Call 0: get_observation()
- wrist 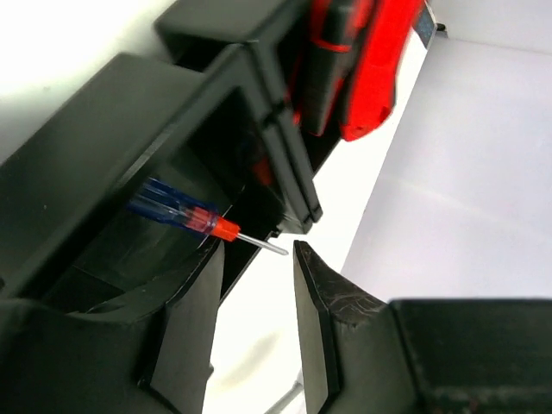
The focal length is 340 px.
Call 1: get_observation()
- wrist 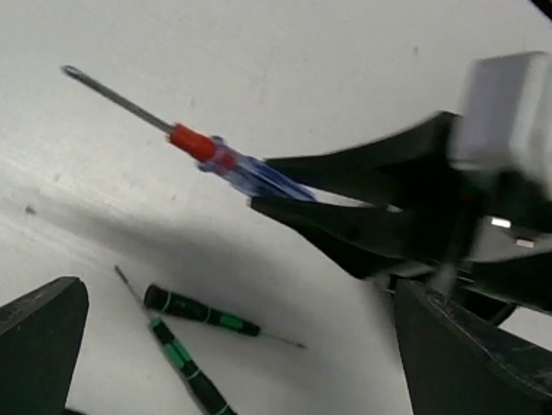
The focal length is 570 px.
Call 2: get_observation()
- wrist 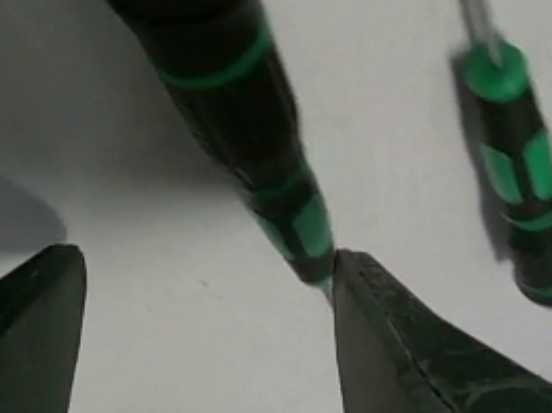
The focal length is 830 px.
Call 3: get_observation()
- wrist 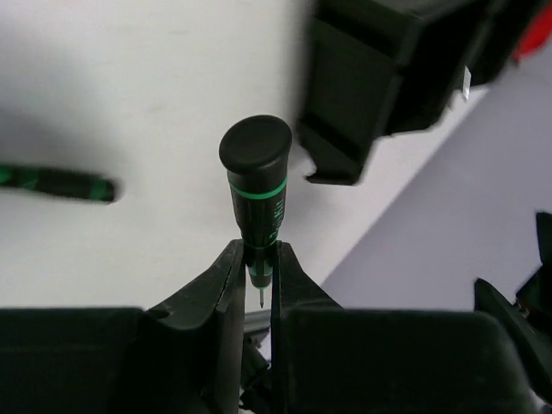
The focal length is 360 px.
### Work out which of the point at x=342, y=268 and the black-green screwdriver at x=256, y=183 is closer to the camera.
black-green screwdriver at x=256, y=183

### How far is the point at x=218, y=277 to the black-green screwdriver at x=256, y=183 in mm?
30

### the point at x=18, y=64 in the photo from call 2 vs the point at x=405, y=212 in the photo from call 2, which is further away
point at x=405, y=212 in the photo from call 2

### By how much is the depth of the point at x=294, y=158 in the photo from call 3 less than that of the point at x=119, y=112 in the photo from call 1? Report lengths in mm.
70

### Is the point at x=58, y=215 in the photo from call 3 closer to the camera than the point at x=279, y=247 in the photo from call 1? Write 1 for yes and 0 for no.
1

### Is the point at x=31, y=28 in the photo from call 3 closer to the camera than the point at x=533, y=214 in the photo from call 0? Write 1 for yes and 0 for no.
1

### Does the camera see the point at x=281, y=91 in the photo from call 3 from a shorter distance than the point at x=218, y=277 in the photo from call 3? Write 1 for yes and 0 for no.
0

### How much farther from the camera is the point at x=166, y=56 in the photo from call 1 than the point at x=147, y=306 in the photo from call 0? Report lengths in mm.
379

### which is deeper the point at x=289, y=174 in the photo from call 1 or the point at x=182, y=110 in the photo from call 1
point at x=182, y=110 in the photo from call 1

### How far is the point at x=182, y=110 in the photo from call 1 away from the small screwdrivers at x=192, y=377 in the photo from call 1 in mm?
207

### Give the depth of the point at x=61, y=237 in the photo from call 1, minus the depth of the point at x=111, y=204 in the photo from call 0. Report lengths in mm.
293

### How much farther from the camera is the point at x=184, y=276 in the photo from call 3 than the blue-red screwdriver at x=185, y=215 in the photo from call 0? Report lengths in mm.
169

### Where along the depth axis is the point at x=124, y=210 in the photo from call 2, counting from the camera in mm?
150

